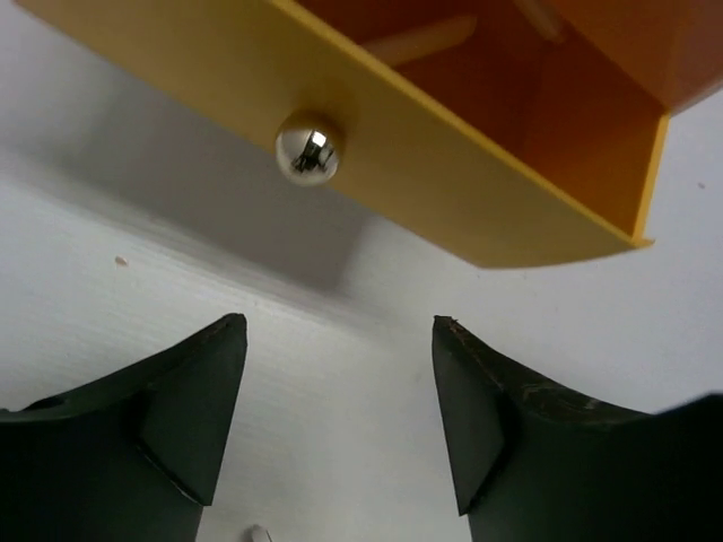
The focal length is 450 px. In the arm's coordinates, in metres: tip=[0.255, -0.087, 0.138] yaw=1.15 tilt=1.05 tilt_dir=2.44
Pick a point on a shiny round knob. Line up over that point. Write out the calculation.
Shiny round knob: pixel (307, 141)
Spot straight below the gripper: (253, 323)
Error right in the image ≈ -0.016 m (measured in the arm's xy plane; from this camera angle, the point appears right of the landing spot)
Error up in the image ≈ 0.056 m
Image right, in the arm's axes = (cos(yaw), sin(yaw)) = (cos(1.15), sin(1.15)) = (0.408, 0.913)
Image up, in the arm's axes = (-sin(yaw), cos(yaw)) = (-0.913, 0.408)
Move = error right * image right + error up * image up = -0.016 * (0.408, 0.913) + 0.056 * (-0.913, 0.408) = (-0.058, 0.008) m
New position = tip + move = (0.255, -0.087) + (-0.058, 0.008) = (0.197, -0.079) m
Distance to move = sqrt((-0.058)^2 + 0.008^2) = 0.059 m
Lined up before moving (within 0.02 m)? 0.059 >= 0.02, so no
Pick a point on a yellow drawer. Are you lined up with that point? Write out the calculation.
Yellow drawer: pixel (560, 143)
Spot straight below the gripper: (253, 323)
Error right in the image ≈ 0.105 m
Error up in the image ≈ 0.080 m
Image right, in the arm's axes = (cos(yaw), sin(yaw)) = (cos(1.15), sin(1.15)) = (0.408, 0.913)
Image up, in the arm's axes = (-sin(yaw), cos(yaw)) = (-0.913, 0.408)
Move = error right * image right + error up * image up = 0.105 * (0.408, 0.913) + 0.080 * (-0.913, 0.408) = (-0.030, 0.129) m
New position = tip + move = (0.255, -0.087) + (-0.030, 0.129) = (0.225, 0.042) m
Distance to move = sqrt((-0.030)^2 + 0.129^2) = 0.132 m
Lined up (within 0.02 m)? 0.132 >= 0.02, so no
